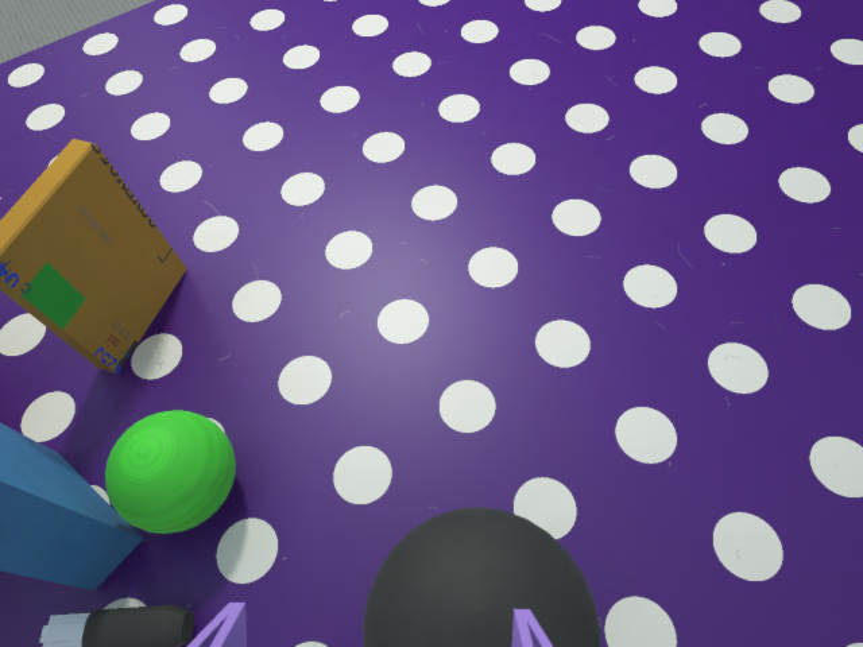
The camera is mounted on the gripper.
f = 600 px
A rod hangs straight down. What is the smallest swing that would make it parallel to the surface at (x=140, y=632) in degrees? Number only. 86
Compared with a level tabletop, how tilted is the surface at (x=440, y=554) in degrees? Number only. 36
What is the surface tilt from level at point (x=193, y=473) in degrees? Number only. 49
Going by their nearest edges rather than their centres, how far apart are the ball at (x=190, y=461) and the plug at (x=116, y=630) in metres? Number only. 0.023
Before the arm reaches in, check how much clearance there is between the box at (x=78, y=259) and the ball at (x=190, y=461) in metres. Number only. 0.047
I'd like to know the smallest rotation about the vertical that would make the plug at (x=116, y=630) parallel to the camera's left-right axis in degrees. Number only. 3
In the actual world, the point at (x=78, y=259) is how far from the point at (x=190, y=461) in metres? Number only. 0.092
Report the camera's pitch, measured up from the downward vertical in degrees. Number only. 31
